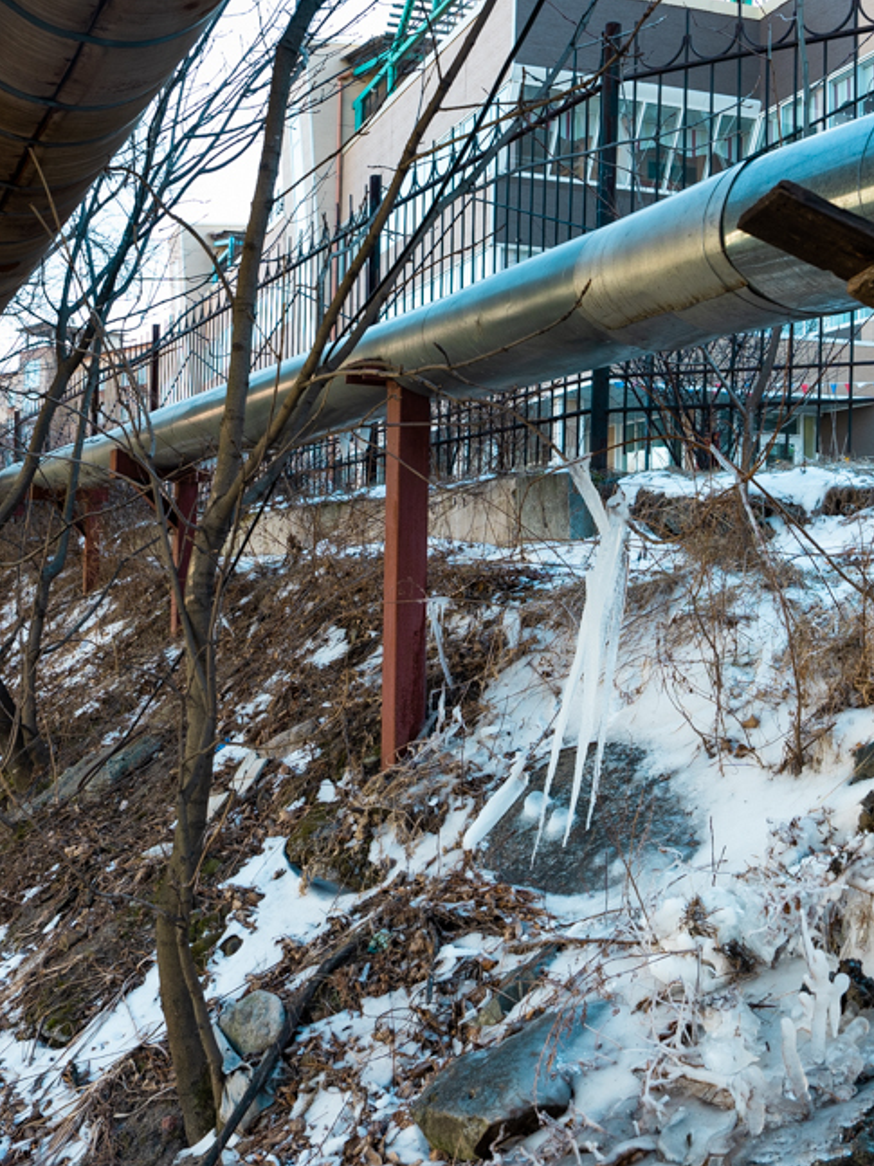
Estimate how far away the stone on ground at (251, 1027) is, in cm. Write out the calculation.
Opposite edges: (227, 1039), (281, 1001)
Actual size: about 19.2 cm
Apparent size = sqrt((281 - 227)^2 + (1039 - 1001)^2) = 66 px
Focal length: about 1210 px
Depth = focal length * actual size / apparent size = 1210 * 19.2 / 66 = 352.0 cm
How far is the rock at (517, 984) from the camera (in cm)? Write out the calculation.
Opposite edges: (557, 944), (478, 1025)
Actual size: about 30.5 cm
Apparent size = sqrt((557 - 478)^2 + (1025 - 944)^2) = 113 px
Depth = focal length * actual size / apparent size = 1210 * 30.5 / 113 = 326.6 cm
